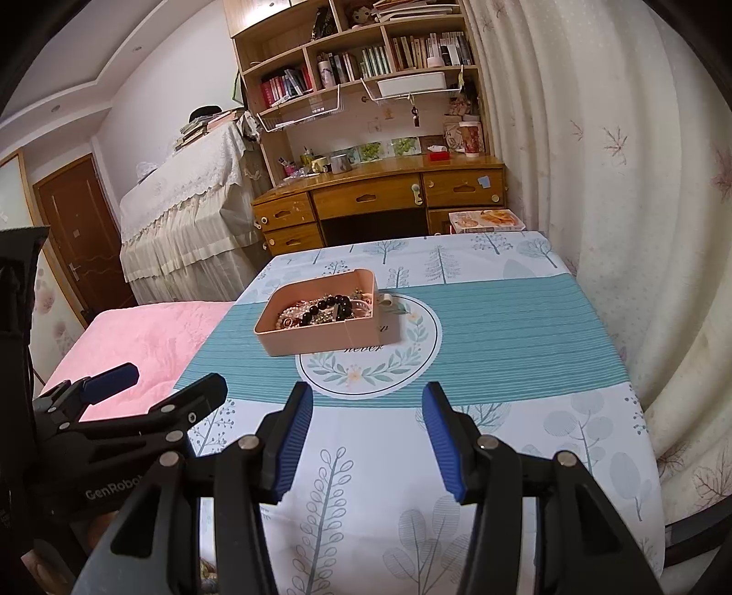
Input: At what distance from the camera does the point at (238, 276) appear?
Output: 1430 mm
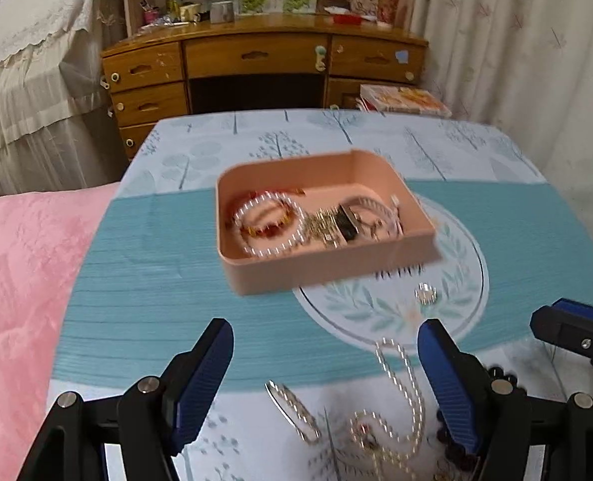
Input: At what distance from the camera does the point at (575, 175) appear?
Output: 369 mm
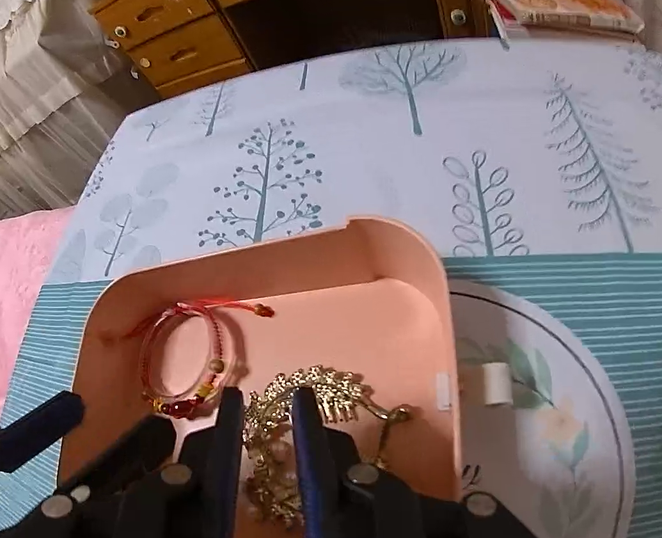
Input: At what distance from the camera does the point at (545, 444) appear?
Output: 133 mm
